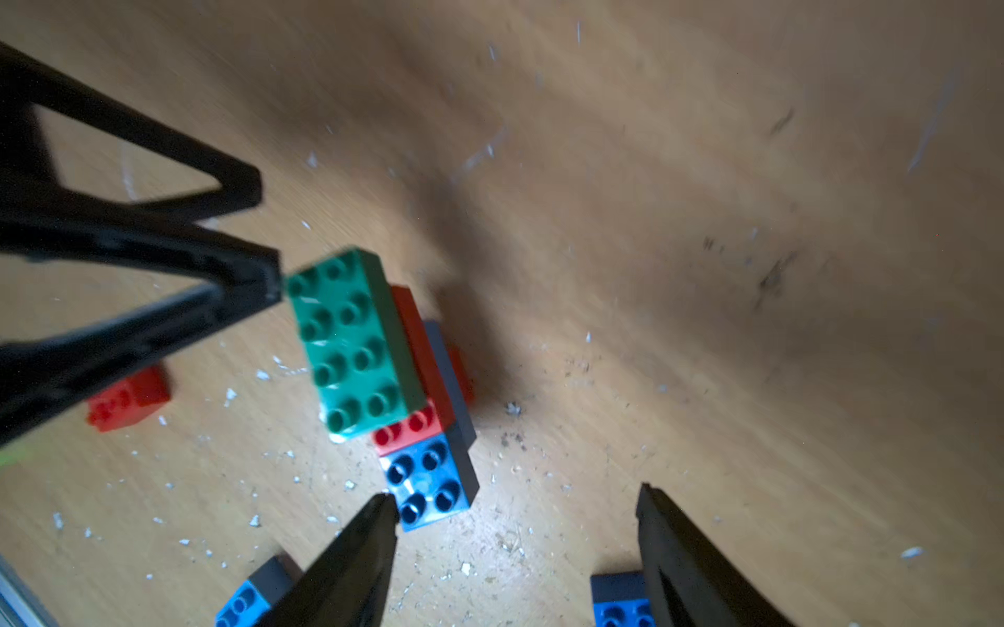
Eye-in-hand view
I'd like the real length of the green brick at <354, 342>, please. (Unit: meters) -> It comes to about 0.061 m.
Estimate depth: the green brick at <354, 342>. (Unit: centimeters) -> I'd estimate 12.9 cm.
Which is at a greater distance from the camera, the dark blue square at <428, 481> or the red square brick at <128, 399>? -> It would be the red square brick.
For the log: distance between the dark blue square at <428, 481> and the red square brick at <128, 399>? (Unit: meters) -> Around 0.214 m.
